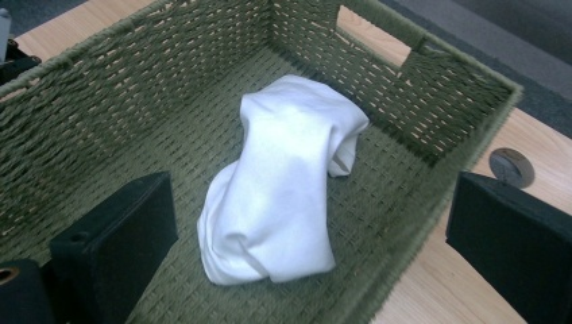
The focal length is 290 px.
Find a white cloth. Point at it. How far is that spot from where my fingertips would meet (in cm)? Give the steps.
Where the fingertips would meet: at (308, 178), depth ≈ 11.2 cm
White cloth: at (261, 226), depth ≈ 21.6 cm
Forward = object depth - fingertip depth = 21.6 - 11.2 = 10.4 cm
Right of the fingertips ≈ -2.7 cm
Down from the fingertips ≈ 4.1 cm
Straight-line distance = sqrt(forward^2 + right^2 + down^2) = sqrt(10.4^2 + (-2.7)^2 + 4.1^2) = 11.5 cm
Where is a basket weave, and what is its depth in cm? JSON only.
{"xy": [120, 112], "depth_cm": 26.3}
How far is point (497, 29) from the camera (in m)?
1.34
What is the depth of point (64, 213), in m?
0.27
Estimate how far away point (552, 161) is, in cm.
32.9
